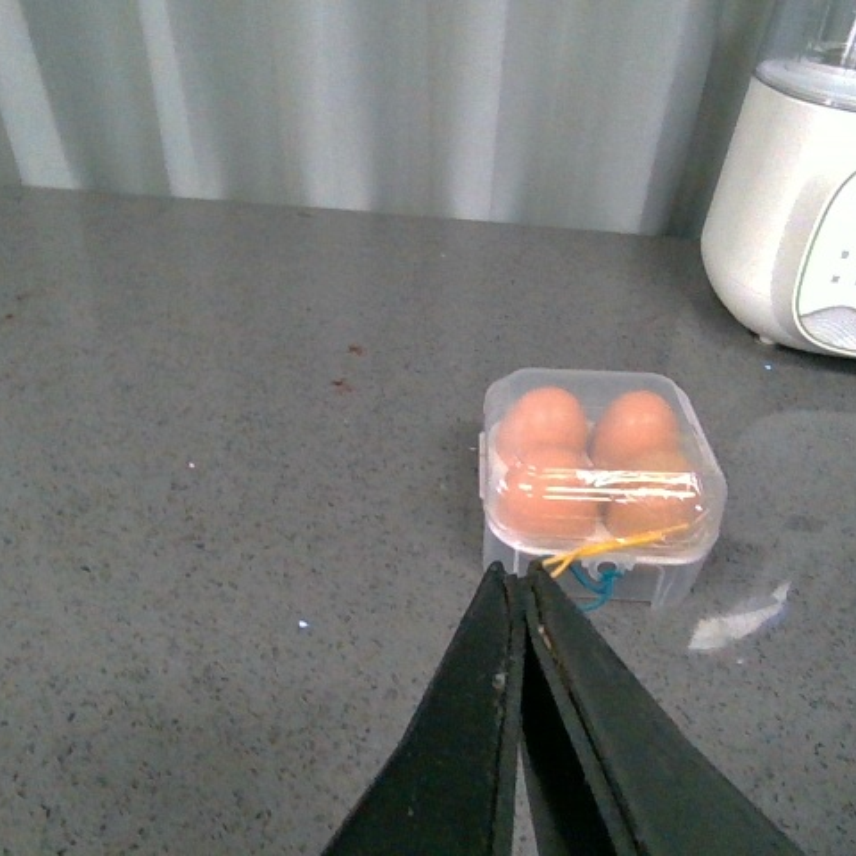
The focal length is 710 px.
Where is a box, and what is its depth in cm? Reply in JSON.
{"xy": [603, 485], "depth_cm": 29.0}
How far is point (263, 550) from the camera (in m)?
0.328
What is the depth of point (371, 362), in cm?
47.5
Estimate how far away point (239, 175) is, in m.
0.719
